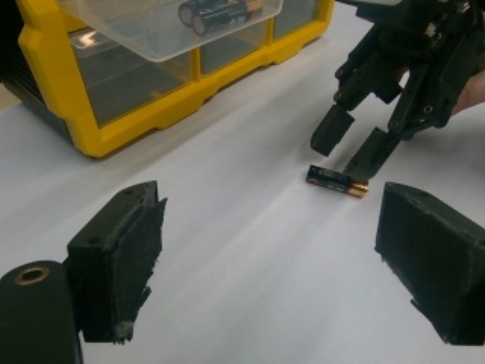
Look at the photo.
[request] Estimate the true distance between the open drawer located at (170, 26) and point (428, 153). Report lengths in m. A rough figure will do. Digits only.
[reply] 0.27
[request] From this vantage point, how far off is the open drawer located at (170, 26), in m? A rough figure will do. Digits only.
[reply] 0.17
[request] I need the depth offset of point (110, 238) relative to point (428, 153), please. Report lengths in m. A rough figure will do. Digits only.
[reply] -0.25
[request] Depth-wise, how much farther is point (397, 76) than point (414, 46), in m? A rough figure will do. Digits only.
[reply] 0.04
